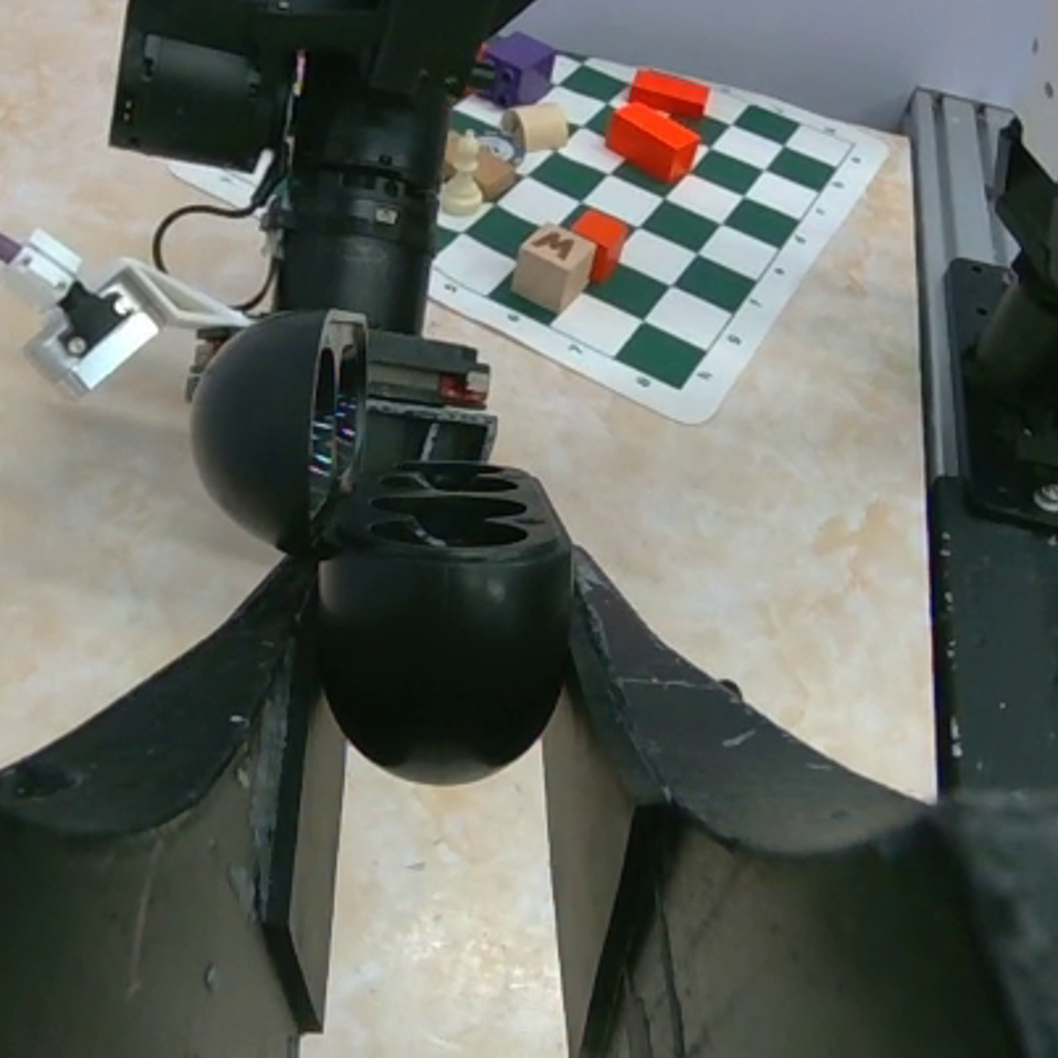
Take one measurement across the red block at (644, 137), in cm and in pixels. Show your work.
True size ≈ 5.6 cm
Endpoints: (611, 119), (692, 164)
Size in the image = sqrt((692 - 611)^2 + (164 - 119)^2) = 93 px
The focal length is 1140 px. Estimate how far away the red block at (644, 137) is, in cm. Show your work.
Depth = focal length * true size / size in the image = 1140 * 5.6 / 93 = 68.6 cm
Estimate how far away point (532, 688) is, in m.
0.102
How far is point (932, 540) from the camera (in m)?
0.514
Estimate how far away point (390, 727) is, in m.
0.103
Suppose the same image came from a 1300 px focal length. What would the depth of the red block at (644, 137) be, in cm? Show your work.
Depth = focal length * true size / size in the image = 1300 * 5.6 / 93 = 78.3 cm
